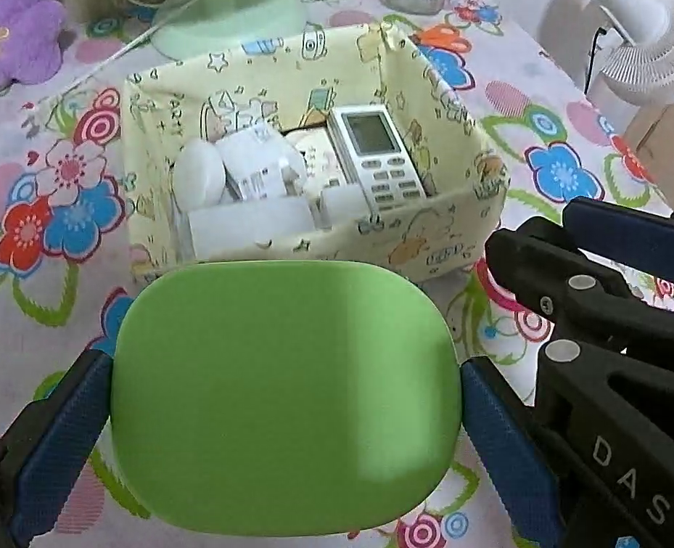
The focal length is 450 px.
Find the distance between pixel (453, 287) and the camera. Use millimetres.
302
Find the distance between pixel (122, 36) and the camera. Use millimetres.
408
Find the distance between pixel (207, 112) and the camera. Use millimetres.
281
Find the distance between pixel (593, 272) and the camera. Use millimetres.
99
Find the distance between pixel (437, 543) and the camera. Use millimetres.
226
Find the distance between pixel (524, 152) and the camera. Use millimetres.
367
